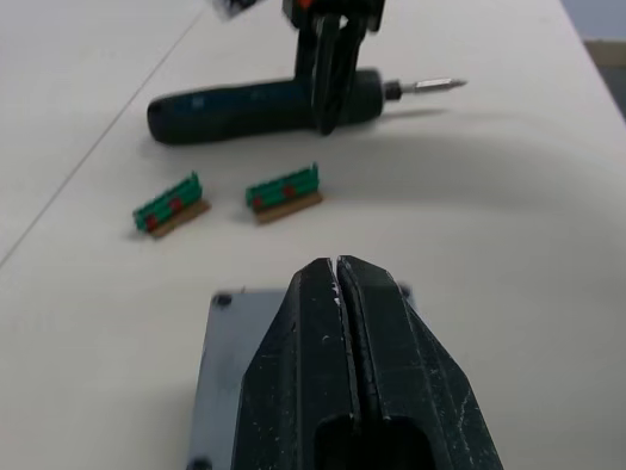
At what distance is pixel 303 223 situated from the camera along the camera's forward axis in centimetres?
29.5

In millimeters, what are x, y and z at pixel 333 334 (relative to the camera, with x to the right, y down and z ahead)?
(3, 14, 66)

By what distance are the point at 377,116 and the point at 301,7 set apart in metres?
0.12

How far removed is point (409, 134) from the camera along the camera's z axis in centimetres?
35.9

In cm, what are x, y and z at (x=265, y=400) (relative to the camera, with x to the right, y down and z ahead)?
(-0.6, 2.1, 6.0)

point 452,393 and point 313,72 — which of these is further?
point 313,72

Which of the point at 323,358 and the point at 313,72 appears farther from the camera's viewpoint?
the point at 313,72

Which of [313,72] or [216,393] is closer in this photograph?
[216,393]

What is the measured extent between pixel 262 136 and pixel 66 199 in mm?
152

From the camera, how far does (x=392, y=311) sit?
72 millimetres

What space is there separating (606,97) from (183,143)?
346mm

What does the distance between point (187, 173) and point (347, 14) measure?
154 mm

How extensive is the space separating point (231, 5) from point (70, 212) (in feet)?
0.58

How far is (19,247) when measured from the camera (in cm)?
29.5

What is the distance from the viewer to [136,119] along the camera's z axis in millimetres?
394

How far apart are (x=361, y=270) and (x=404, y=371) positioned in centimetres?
2.6

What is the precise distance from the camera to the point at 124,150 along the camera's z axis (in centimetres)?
36.4

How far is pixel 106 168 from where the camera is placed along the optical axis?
35.0 cm

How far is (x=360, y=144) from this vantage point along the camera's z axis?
13.79 inches

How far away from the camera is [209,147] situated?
1.168 ft

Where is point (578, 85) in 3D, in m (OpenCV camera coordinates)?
(0.229, -0.129, 0.409)

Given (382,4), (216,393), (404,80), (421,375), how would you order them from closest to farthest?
(421,375)
(216,393)
(382,4)
(404,80)

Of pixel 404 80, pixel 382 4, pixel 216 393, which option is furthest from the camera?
pixel 404 80
